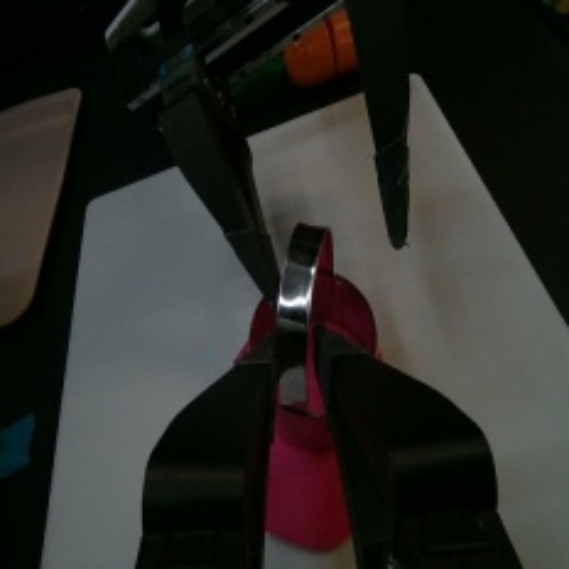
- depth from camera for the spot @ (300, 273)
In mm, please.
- approx. 127 millimeters
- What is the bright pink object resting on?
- a white board or sheet
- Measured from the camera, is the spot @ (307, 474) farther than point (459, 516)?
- yes
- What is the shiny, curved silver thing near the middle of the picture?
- a curved metal band
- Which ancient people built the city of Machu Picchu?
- the Inca
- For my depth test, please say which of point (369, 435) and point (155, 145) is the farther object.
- point (155, 145)
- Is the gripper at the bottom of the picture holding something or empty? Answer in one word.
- holding
